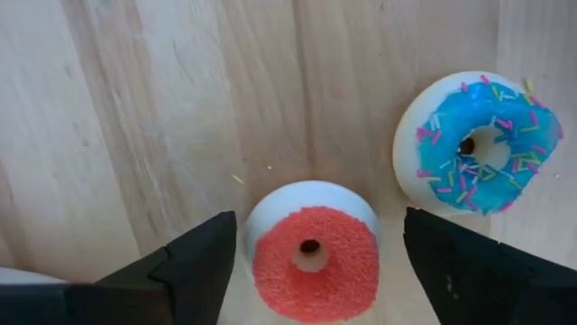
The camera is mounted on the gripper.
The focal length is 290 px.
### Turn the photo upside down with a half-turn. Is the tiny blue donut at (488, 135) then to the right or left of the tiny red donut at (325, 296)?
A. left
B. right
A

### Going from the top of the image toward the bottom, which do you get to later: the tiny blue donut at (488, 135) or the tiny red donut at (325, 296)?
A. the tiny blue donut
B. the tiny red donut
B

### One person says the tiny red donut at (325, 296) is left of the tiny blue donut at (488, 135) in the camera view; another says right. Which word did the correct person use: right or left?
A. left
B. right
A

